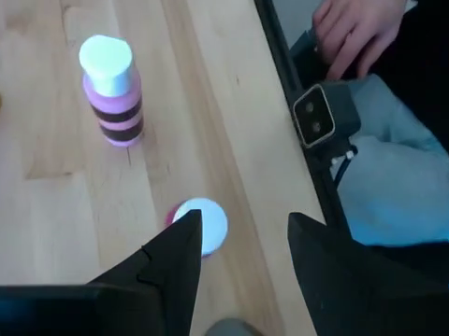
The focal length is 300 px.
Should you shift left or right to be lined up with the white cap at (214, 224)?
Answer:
Left.
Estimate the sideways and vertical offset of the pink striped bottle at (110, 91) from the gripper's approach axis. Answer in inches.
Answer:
Left 2.8 in / up 1.6 in.
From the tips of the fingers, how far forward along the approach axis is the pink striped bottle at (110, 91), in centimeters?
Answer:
About 7.6 cm.
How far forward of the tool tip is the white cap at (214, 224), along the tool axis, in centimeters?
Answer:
About 3.3 cm.
